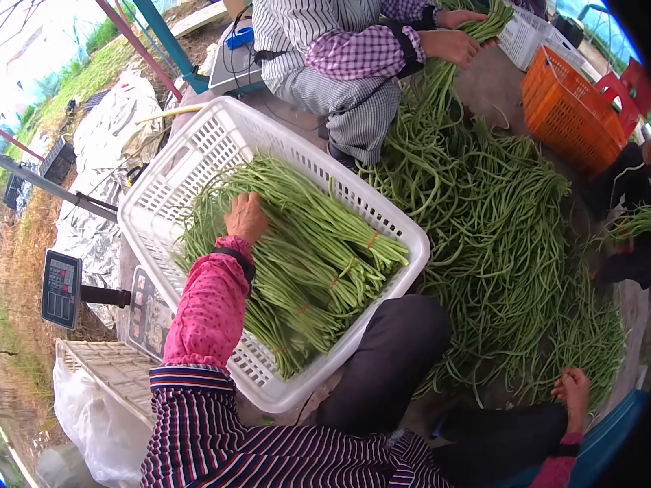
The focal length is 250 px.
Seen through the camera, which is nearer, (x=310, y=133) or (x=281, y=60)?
(x=281, y=60)

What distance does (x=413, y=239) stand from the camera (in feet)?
1.383

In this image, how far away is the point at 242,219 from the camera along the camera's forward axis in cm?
46.4

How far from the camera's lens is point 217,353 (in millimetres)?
267

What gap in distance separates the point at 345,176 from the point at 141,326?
806 mm

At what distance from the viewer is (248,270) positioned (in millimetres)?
423

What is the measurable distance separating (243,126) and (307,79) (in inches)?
8.59

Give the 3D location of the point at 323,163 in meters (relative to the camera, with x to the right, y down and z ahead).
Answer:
(-0.002, -0.155, 0.465)

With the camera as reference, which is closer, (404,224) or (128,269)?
(404,224)

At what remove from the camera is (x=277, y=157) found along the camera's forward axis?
60.1 cm

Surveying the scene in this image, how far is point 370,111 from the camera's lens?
427mm

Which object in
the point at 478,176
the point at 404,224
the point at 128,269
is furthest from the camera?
the point at 128,269

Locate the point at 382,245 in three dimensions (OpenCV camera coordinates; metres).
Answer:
(0.110, 0.003, 0.476)

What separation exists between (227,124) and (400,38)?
0.495 meters

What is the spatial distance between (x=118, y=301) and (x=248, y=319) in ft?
1.920

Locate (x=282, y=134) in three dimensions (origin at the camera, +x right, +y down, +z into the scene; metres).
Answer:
(-0.086, -0.227, 0.478)

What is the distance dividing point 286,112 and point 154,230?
25.56 inches

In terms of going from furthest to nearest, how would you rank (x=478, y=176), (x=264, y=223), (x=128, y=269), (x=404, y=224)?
1. (x=128, y=269)
2. (x=478, y=176)
3. (x=264, y=223)
4. (x=404, y=224)

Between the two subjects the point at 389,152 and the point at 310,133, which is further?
the point at 310,133

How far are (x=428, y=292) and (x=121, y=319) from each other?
1.161 meters

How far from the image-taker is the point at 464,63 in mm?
342

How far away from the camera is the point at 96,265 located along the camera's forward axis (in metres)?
1.230

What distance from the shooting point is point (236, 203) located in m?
0.501
